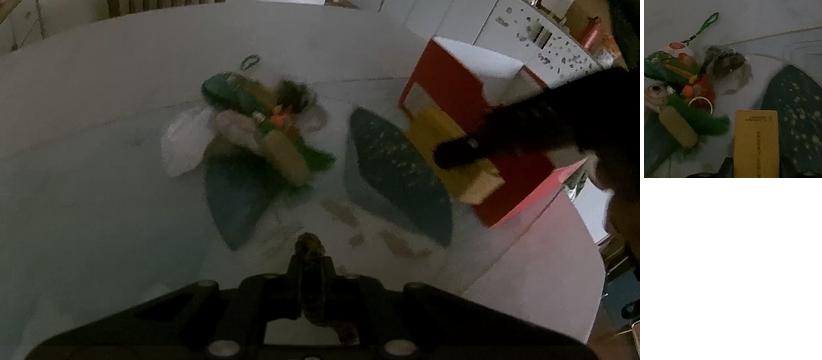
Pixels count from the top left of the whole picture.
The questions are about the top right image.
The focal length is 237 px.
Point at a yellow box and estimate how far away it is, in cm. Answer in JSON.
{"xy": [756, 159], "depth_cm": 12.5}
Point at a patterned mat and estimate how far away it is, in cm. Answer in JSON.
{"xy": [803, 117], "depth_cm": 24.4}
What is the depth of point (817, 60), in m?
0.273
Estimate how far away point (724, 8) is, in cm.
35.1
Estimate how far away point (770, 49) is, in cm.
29.4
